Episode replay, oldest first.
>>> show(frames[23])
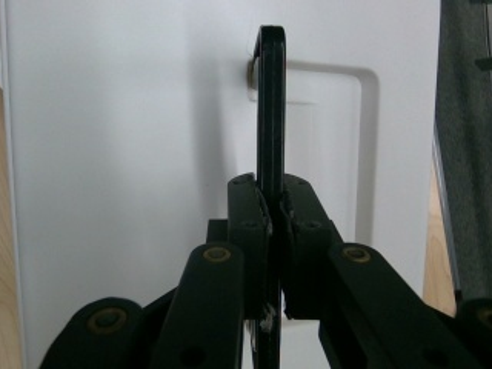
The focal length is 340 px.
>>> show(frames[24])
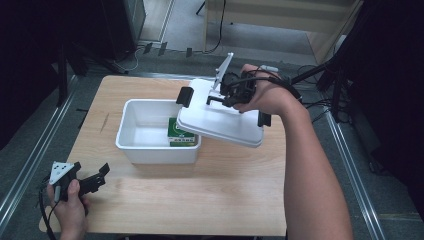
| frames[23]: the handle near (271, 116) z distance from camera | 0.093 m |
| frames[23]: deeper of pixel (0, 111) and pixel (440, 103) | Pixel (440, 103) |
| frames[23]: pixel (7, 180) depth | 0.272 m |
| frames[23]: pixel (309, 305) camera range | 0.080 m |
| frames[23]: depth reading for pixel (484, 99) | 1.271 m |
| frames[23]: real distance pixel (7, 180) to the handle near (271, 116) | 0.274 m |
